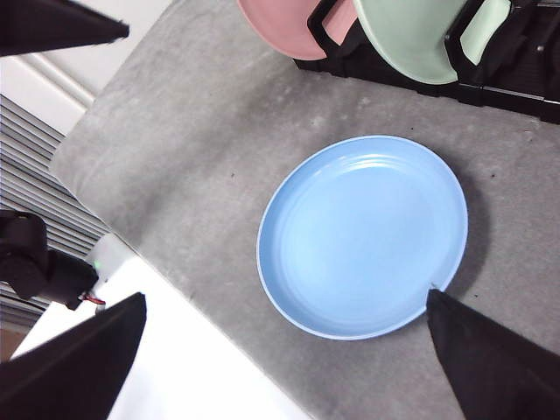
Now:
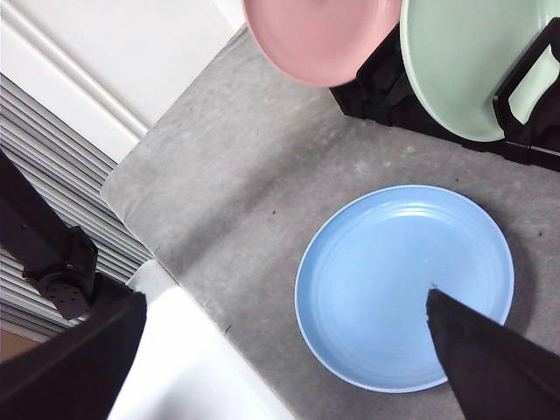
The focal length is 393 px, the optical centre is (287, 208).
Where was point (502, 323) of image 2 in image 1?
[458, 264]
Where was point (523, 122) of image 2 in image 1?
[476, 63]
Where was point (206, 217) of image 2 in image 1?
[162, 185]
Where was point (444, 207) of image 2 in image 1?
[401, 156]
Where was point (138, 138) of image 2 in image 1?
[85, 108]
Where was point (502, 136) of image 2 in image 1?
[455, 79]
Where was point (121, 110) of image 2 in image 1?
[66, 80]
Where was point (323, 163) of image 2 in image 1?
[279, 120]
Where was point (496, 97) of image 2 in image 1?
[448, 36]
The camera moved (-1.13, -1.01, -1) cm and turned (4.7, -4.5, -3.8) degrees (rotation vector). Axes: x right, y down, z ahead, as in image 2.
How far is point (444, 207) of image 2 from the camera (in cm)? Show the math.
Same point in image 1: (401, 156)
Lens distortion: small
Corrected for the turn = (401, 156) rotated by (-4.7, 4.5, 3.8) degrees = (437, 196)
Disparity in y = 196 - 207 = -11 px
Pixels from centre = 196 - 208 = -12 px
Depth = (focal length * move down - pixels from centre * move ahead) / disparity = (393 * (-1.01) - (-12) * (-1)) / (-11) = (-396.93 - 12) / (-11) = -408.93 / (-11) = 37.2 cm
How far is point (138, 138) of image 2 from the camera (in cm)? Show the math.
Same point in image 1: (85, 108)
Lens distortion: small
Corrected for the turn = (85, 108) rotated by (-4.7, 4.5, 3.8) degrees = (131, 133)
Disparity in x = 131 - 138 = -7 px, too small to triangulate
Estimated depth ~ 157.6 cm
